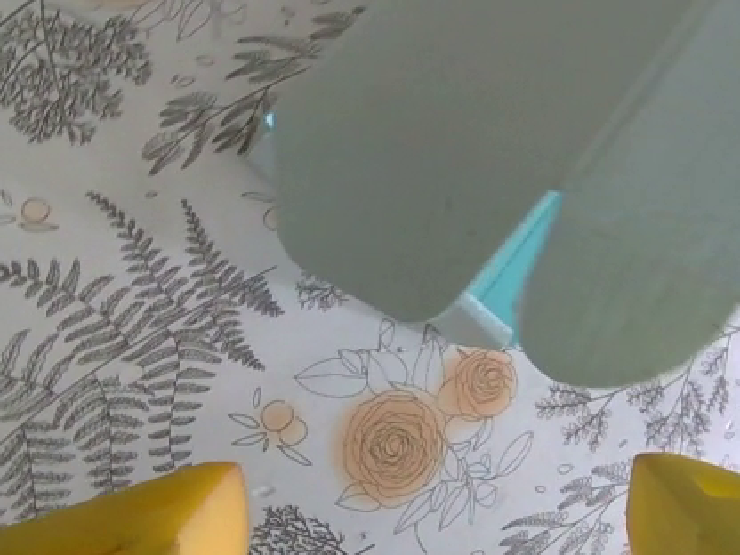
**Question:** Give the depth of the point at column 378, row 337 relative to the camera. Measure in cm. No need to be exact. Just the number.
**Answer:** 25

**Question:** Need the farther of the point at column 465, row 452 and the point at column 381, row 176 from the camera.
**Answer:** point at column 465, row 452

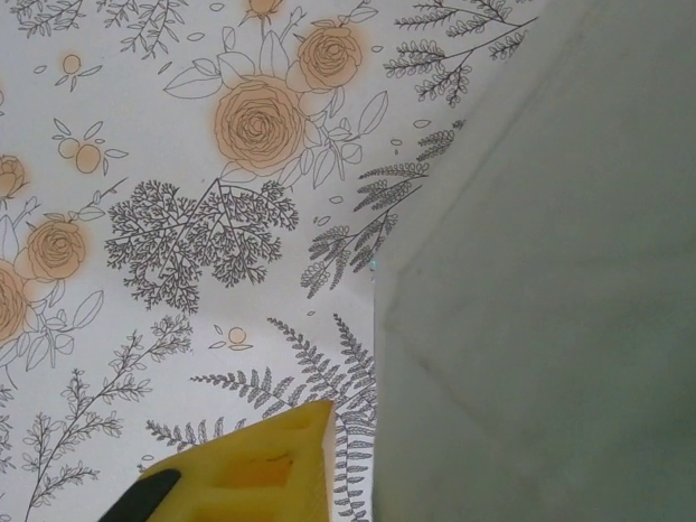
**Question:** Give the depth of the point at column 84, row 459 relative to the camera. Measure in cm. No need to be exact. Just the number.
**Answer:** 19

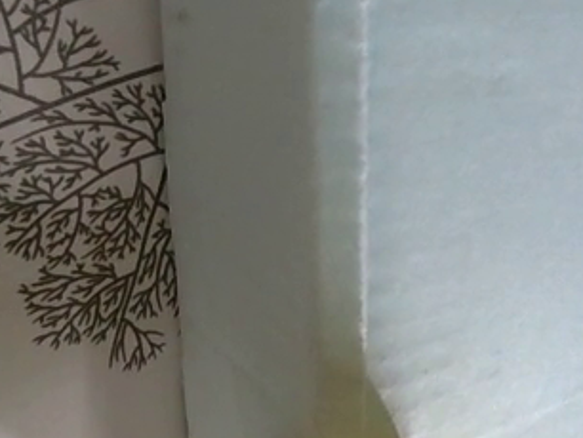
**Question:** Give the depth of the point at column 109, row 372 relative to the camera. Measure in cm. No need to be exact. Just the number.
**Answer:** 11

